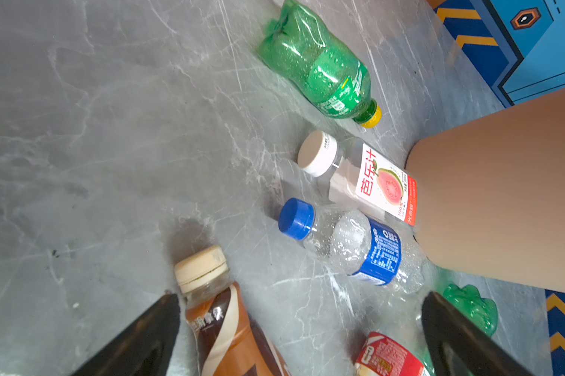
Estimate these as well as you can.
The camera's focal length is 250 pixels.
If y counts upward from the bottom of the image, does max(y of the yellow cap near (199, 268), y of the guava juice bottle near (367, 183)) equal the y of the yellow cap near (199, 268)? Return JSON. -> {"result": "no"}
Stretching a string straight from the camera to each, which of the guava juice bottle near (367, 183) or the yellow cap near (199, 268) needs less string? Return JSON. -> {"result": "the yellow cap"}
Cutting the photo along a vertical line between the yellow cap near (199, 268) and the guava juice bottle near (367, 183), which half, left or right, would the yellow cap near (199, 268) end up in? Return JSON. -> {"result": "left"}
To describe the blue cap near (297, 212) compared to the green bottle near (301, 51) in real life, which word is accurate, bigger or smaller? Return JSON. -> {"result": "smaller"}
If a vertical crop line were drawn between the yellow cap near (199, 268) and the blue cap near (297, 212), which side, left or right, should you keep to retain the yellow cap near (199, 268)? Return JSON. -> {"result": "left"}
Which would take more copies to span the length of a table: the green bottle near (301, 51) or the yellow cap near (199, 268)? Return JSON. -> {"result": "the yellow cap"}
